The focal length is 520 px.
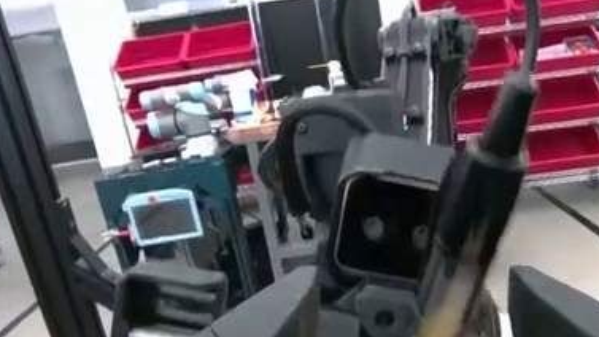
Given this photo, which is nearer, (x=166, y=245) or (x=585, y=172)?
(x=166, y=245)

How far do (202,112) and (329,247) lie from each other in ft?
7.736

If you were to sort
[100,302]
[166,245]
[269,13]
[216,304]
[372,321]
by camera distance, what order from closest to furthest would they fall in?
[372,321], [216,304], [100,302], [166,245], [269,13]

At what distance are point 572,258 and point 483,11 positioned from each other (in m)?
1.584

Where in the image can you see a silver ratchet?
[467,250]

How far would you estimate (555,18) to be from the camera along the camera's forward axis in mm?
3028

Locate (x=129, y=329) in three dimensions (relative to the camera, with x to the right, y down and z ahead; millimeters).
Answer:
(-58, 56, 184)

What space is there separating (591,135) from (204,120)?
240.2cm

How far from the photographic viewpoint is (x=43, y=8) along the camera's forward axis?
16.053 ft

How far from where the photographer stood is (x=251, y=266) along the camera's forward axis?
2552mm

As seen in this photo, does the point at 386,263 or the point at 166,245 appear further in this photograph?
the point at 166,245

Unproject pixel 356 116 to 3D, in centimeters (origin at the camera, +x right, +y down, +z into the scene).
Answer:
(2.6, -2.3, 22.6)

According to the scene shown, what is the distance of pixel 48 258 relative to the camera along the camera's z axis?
482mm

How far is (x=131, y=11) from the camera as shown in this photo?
4820 millimetres

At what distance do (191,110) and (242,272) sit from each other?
31.63 inches

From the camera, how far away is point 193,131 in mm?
2533

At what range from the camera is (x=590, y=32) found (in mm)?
3035

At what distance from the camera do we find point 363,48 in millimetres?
3264
